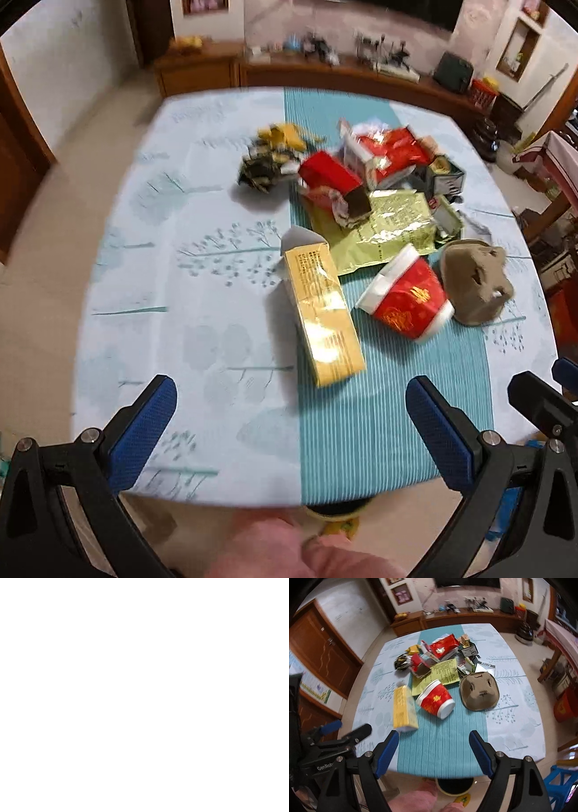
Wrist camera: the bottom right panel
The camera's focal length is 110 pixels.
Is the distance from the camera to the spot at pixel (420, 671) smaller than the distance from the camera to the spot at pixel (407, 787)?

Yes

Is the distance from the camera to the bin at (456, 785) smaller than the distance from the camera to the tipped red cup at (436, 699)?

No

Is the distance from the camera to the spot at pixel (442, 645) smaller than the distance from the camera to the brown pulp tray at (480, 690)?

No

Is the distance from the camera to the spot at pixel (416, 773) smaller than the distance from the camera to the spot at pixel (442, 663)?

Yes

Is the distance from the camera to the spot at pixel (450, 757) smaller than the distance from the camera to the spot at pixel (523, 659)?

Yes

